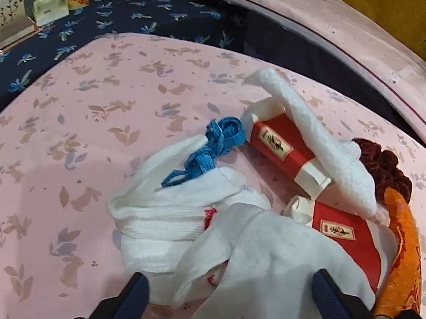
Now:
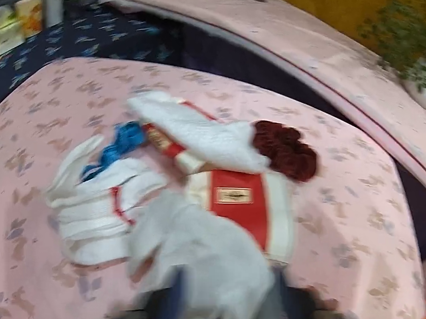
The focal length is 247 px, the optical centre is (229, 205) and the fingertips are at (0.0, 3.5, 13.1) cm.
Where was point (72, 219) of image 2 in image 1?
[142, 236]
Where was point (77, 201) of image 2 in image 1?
[153, 215]
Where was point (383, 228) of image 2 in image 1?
out of view
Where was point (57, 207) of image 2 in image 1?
[124, 219]
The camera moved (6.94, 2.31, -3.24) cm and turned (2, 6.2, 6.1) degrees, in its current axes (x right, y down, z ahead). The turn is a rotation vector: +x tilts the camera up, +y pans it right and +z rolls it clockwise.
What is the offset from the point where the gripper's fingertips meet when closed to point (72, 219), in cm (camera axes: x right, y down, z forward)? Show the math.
In image 1: (142, 236)
Lens distortion: too large to triangulate
Depth ≈ 17.0 cm
Right of the camera ≈ -12.7 cm
Down from the camera ≈ 1.2 cm
From the fingertips = (right, down, depth) - fingertips = (-12.7, 1.2, 17.0) - (0.0, 3.5, 13.1) = (-12.7, -2.3, 3.9) cm
Between the fingers? no
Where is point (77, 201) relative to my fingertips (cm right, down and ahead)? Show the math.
In image 1: (153, 215)
Lens distortion: too large to triangulate
Depth ≈ 17.1 cm
Right of the camera ≈ -12.2 cm
Down from the camera ≈ -0.3 cm
From the fingertips = (right, down, depth) - fingertips = (-12.2, -0.3, 17.1) - (0.0, 3.5, 13.1) = (-12.2, -3.8, 4.0) cm
Between the fingers? no
